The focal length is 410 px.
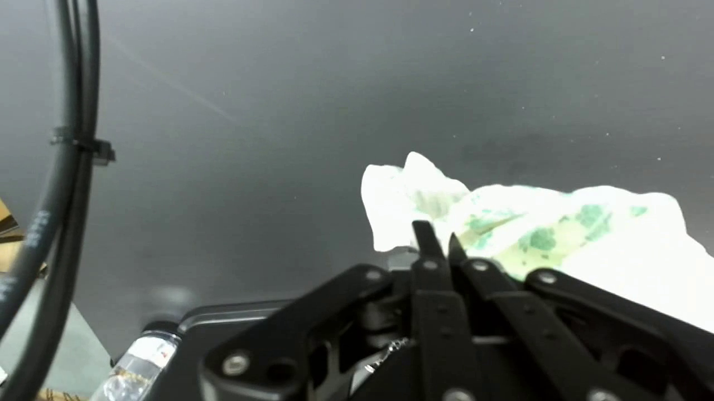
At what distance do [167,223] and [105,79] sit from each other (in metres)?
0.172

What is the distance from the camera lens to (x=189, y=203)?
477 mm

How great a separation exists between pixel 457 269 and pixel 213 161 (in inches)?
14.66

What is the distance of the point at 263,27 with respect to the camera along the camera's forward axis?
37.0 centimetres

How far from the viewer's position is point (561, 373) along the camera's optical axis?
7.6 cm

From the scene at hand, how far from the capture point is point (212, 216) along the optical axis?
1.587 feet

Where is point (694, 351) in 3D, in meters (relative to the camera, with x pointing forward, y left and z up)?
(0.092, -0.075, -0.033)

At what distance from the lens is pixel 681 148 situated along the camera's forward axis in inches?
14.89

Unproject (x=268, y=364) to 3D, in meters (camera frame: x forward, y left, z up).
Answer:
(0.086, 0.019, -0.034)

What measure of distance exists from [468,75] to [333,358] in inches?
12.69

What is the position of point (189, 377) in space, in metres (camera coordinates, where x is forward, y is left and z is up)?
(0.079, 0.033, -0.034)

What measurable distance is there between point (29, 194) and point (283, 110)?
0.348 metres

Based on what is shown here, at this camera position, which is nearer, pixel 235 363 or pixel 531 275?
pixel 235 363

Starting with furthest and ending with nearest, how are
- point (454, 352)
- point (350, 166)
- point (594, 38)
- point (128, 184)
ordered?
point (128, 184) → point (350, 166) → point (594, 38) → point (454, 352)

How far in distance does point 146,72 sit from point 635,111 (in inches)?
18.15

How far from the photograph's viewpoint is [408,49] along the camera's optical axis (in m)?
0.365

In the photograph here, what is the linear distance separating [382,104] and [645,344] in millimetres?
324

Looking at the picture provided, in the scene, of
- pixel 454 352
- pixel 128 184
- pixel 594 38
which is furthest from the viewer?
pixel 128 184

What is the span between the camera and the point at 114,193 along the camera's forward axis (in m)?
0.483

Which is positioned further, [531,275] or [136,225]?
[136,225]

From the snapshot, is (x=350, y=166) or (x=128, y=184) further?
(x=128, y=184)

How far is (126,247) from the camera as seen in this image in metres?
0.525

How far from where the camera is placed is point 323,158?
1.404ft
